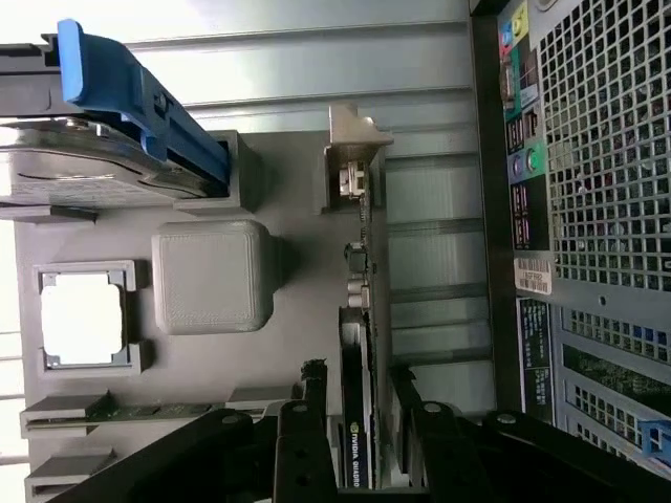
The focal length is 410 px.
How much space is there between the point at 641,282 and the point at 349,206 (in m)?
0.136

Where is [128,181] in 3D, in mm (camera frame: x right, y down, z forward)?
(-74, -27, 148)

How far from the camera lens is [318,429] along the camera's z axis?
0.094 metres

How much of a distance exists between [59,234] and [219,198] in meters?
0.114

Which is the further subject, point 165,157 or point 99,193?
point 99,193

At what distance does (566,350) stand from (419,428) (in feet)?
0.522

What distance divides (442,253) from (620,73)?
12.6 centimetres

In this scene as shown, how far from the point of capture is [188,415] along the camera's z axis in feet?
0.757

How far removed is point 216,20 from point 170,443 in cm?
24.2

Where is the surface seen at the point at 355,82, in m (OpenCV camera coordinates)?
(0.013, -0.104, 0.246)

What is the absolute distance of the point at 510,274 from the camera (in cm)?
23.6

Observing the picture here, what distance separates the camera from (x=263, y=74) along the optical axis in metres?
0.246

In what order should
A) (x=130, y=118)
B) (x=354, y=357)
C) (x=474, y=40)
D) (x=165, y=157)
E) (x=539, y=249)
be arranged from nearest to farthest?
1. (x=130, y=118)
2. (x=165, y=157)
3. (x=354, y=357)
4. (x=539, y=249)
5. (x=474, y=40)

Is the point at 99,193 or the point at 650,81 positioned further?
the point at 99,193

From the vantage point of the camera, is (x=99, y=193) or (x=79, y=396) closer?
(x=99, y=193)

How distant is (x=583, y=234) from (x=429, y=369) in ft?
0.389

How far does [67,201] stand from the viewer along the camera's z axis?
197mm

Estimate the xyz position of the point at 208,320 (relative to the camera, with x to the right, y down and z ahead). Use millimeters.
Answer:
(-32, 16, 104)

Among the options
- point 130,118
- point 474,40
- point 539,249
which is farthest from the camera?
point 474,40

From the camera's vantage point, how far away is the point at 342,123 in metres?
0.126

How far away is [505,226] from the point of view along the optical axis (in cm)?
23.6

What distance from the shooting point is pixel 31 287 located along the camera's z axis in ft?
0.796

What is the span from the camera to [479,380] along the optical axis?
249mm
